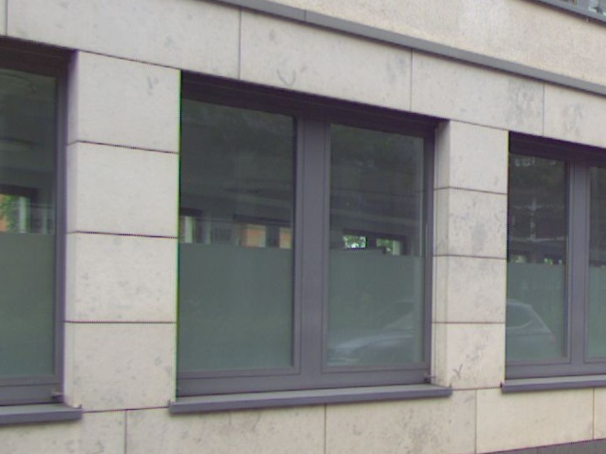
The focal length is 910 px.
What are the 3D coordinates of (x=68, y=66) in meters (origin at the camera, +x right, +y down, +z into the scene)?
(-1.32, -0.89, 5.84)

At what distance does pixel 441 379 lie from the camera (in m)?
6.87

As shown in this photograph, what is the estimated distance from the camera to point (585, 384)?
7.51 metres

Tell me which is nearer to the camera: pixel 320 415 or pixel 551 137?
pixel 320 415

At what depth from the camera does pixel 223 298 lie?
20.5 feet

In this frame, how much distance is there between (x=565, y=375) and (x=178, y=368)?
3.35 meters

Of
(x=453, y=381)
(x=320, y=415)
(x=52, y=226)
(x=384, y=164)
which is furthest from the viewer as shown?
(x=384, y=164)

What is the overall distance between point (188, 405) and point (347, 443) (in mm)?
1186

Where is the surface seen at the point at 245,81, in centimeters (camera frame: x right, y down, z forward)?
(-34, -91, 632)

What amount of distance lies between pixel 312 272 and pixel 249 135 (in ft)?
9.79

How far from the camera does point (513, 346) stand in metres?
7.41

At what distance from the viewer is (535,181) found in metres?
11.6

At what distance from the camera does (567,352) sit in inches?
304

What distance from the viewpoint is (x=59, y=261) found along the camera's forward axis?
226 inches

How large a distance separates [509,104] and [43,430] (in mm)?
4118

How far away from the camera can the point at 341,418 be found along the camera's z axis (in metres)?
6.34

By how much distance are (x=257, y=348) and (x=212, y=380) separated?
0.38m

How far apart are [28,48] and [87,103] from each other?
0.43 m

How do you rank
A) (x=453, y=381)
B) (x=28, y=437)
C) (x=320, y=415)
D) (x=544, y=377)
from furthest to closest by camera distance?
(x=544, y=377)
(x=453, y=381)
(x=320, y=415)
(x=28, y=437)

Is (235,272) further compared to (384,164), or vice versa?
(384,164)

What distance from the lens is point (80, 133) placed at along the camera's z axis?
5.63m

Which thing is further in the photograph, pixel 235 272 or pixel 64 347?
pixel 235 272

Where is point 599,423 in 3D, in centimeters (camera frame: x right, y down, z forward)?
(256, 164, 757)
